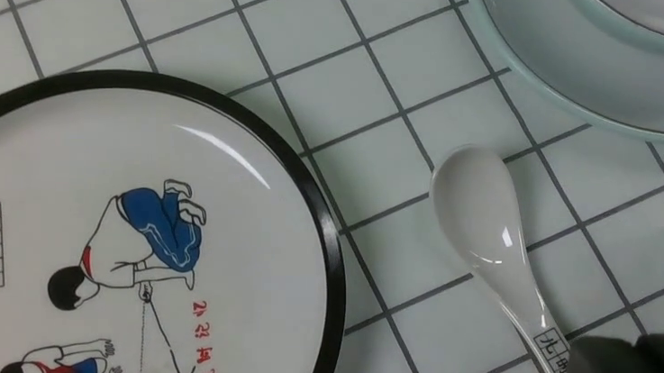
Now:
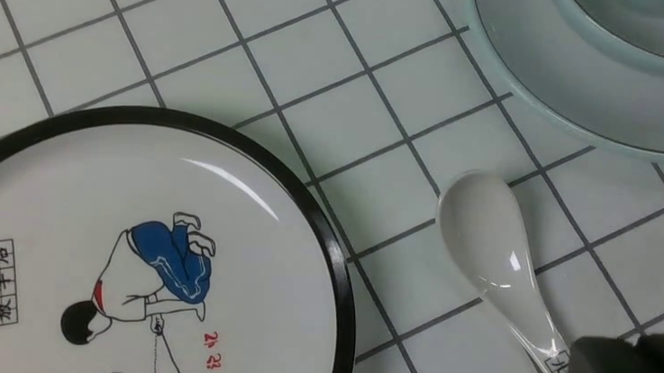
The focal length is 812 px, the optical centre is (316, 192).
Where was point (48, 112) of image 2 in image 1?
[37, 73]
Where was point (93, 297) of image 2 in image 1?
[81, 263]
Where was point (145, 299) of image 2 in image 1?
[134, 266]
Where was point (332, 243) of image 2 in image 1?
[325, 215]
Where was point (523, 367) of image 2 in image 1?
[512, 343]
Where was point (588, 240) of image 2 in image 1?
[581, 218]
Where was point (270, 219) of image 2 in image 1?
[262, 189]
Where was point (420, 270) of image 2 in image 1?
[411, 244]
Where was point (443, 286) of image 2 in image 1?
[435, 261]
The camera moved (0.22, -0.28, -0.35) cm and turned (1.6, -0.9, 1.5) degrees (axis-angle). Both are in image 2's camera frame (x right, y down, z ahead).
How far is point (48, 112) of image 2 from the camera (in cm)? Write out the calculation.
In image 1: (37, 73)
Lens distortion: small
Without the rotation = (37, 73) rotated by (-1.6, 0.9, -1.5) degrees = (49, 104)
Parallax in y = 104 - 112 = -8 px, too small to triangulate
Estimated depth ≈ 37.2 cm
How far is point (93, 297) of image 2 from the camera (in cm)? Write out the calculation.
In image 1: (81, 263)
Lens distortion: small
Without the rotation = (81, 263) rotated by (-1.6, 0.9, -1.5) degrees = (96, 292)
Parallax in y = 292 - 297 = -5 px, too small to triangulate
Estimated depth ≈ 33.8 cm
